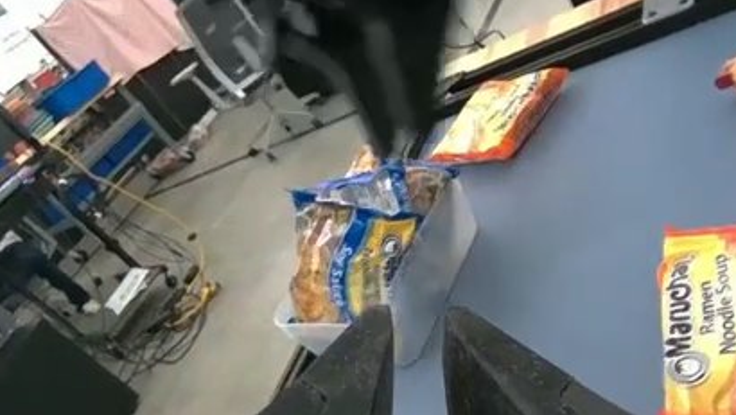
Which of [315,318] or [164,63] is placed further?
[164,63]

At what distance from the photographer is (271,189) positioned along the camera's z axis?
3663mm

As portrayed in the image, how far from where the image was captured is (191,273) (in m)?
3.31

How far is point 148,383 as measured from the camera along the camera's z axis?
8.743 feet

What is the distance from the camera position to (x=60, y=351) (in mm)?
2361

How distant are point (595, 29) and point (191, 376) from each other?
2.27 m

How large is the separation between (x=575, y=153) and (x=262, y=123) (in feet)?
14.65

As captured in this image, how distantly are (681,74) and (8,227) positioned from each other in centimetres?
331.1

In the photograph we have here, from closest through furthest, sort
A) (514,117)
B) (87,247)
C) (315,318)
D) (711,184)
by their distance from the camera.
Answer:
1. (711,184)
2. (315,318)
3. (514,117)
4. (87,247)

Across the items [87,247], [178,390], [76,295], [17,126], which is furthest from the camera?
[87,247]

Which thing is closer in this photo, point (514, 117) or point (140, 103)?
point (514, 117)

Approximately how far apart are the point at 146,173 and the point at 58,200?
2.00 metres

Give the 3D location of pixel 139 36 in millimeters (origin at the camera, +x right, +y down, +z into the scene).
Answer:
(-1953, -1452, 4979)

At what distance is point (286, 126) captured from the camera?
4.39 meters

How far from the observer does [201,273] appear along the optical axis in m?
3.26

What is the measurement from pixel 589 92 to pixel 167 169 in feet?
16.93

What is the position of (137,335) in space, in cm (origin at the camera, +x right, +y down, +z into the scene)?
(-125.9, 69.6, 313.2)

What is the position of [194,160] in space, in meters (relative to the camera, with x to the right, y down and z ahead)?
(-1.580, -0.423, 5.307)

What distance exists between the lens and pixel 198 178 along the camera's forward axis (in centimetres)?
485.7

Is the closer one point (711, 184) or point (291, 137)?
point (711, 184)

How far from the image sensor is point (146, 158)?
5222mm

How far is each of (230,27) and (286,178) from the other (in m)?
1.18

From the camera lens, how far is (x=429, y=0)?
0.786ft
